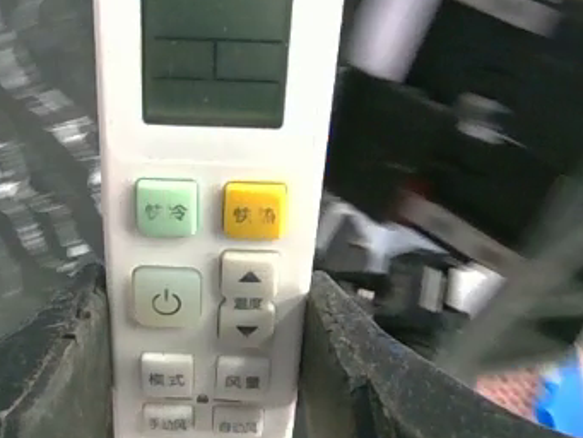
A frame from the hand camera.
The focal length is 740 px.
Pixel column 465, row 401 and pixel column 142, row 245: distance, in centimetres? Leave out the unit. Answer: 6.2
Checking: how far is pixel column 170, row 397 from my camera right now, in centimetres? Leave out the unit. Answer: 14.0
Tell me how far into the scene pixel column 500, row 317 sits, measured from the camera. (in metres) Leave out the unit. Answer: 0.218
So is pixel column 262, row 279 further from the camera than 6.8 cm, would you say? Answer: yes
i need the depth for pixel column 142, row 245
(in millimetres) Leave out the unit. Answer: 123
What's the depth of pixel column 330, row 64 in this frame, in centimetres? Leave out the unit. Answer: 11.1
